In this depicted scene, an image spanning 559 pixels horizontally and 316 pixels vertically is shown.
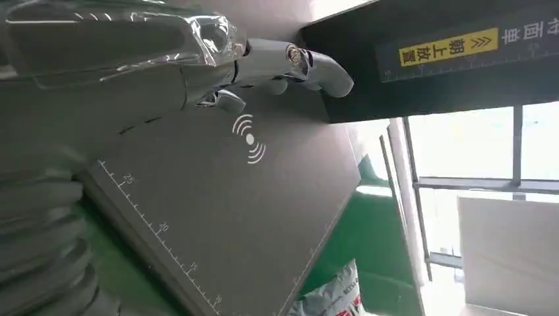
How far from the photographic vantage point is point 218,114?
0.928ft

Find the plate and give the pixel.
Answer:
[217, 211]

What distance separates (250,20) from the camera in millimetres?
321
